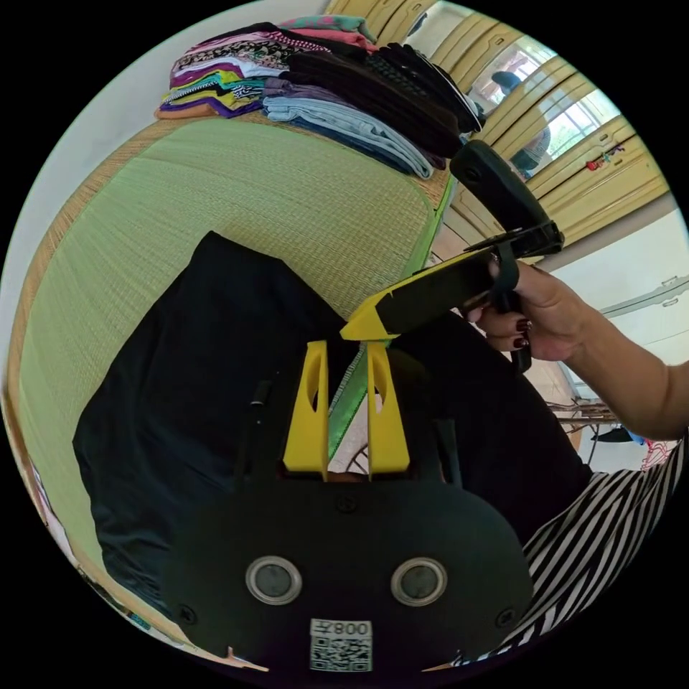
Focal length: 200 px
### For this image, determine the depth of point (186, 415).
~0.131m

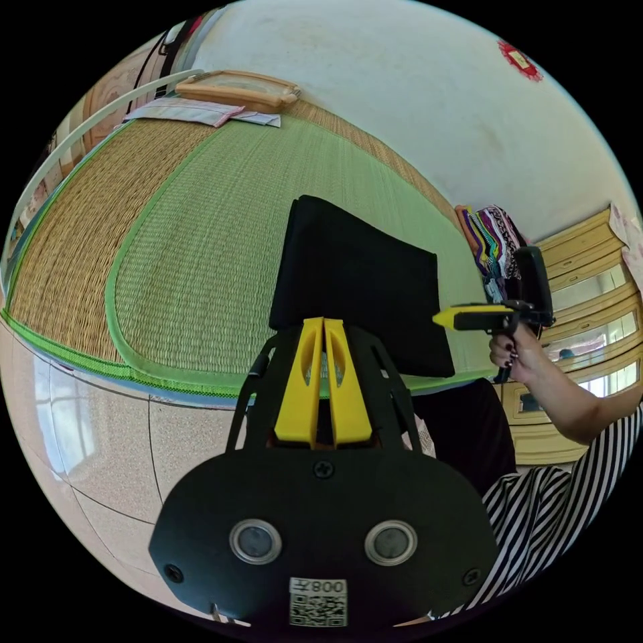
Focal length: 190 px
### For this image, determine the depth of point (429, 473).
~0.043m

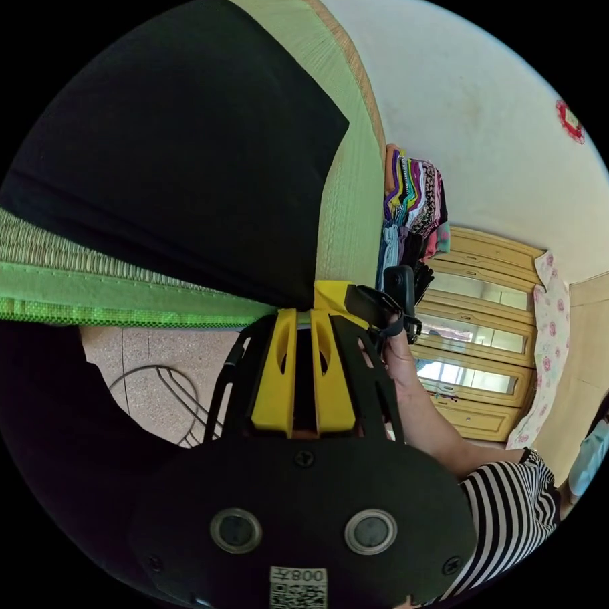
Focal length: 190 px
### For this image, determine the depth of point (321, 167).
~0.229m

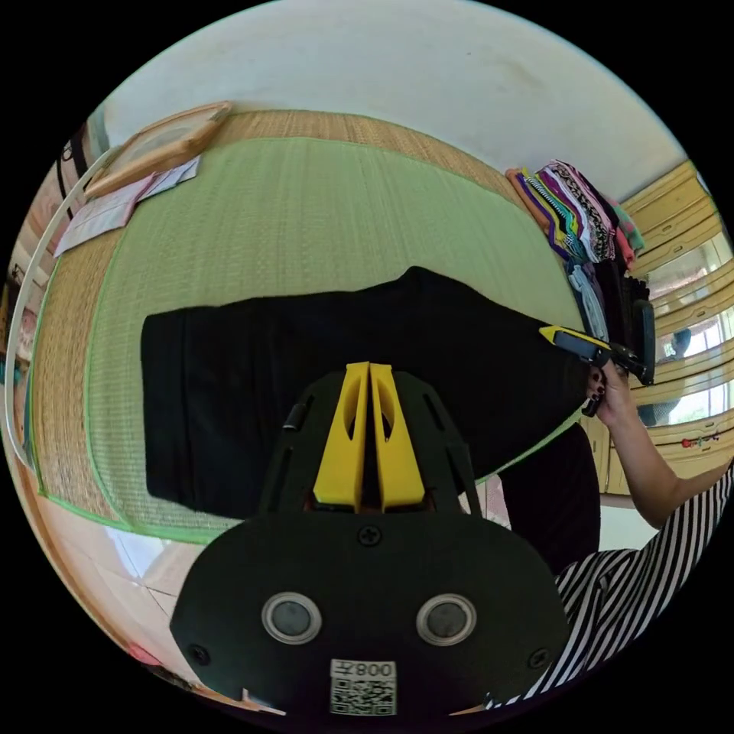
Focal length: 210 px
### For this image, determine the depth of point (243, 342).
~0.194m

